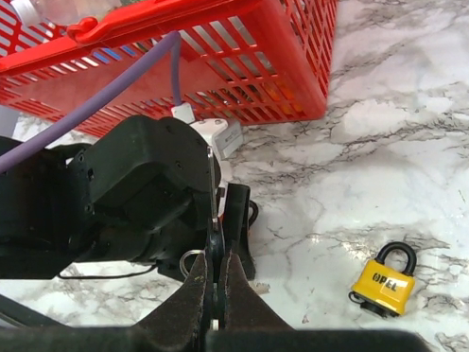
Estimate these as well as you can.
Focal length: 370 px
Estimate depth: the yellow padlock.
32.9 cm.
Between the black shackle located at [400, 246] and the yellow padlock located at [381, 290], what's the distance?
4.7 cm.
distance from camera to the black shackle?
34.5 cm.
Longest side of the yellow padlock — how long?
7.0 cm.
